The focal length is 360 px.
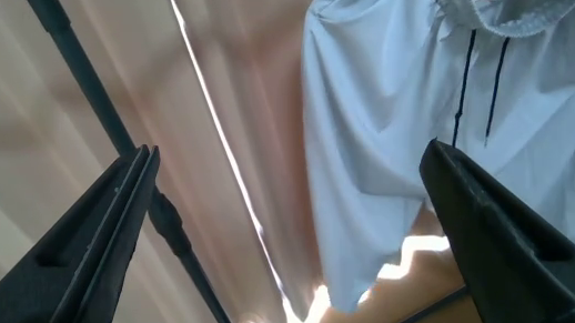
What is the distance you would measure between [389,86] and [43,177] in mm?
569

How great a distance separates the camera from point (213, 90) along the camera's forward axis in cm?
60.8

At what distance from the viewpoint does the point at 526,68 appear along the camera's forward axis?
55.6 cm

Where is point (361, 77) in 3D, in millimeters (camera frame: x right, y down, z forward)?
(102, -117, 514)

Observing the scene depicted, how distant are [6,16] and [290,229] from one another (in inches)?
26.91

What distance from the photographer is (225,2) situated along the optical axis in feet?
1.89

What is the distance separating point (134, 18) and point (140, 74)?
0.09 meters

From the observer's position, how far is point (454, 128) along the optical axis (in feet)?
1.88

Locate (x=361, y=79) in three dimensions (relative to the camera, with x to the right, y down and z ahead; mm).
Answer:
(102, -115, 515)

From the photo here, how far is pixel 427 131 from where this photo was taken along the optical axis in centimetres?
57.6

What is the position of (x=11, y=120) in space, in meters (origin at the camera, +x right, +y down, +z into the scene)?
(-0.417, -0.063, 0.513)

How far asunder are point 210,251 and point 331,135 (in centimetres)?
47.8

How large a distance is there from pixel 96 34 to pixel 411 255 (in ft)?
3.74

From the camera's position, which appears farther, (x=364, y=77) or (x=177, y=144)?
(x=177, y=144)

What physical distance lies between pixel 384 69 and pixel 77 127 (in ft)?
1.54

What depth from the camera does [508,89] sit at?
22.43 inches

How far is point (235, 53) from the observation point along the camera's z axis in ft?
2.02

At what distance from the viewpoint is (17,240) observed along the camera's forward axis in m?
0.59

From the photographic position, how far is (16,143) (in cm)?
52.8
